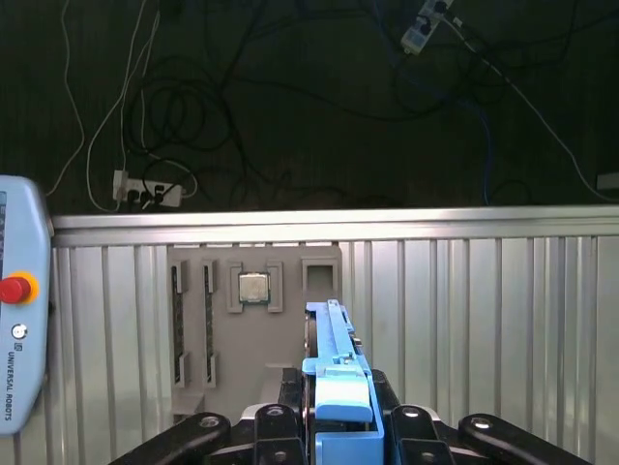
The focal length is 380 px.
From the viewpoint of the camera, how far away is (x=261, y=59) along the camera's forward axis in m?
1.263

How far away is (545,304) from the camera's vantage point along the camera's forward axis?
47.0 cm

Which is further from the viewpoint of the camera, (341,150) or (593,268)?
(341,150)

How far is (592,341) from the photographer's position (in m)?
0.473

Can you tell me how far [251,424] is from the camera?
0.359 ft

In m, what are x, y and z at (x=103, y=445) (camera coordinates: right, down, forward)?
(-0.258, 0.259, 0.473)

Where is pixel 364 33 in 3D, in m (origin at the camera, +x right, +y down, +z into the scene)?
(0.181, -0.676, 1.257)

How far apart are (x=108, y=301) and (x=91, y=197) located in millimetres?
987

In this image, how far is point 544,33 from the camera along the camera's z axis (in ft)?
4.146

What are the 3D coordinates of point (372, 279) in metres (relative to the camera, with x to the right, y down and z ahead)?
(0.077, 0.051, 0.467)

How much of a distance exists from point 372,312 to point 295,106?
0.969 m

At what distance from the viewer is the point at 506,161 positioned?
4.212ft

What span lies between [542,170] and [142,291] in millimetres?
1322

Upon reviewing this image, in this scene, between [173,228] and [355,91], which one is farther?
[355,91]

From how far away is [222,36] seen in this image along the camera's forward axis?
126.1 cm

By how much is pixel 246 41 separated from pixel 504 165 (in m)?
0.959

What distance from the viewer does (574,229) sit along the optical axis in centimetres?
46.6

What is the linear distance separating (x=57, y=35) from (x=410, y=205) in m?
1.325

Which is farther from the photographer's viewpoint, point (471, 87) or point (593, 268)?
point (471, 87)

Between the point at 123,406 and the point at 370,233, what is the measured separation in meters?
0.373

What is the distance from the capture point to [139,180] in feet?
4.192
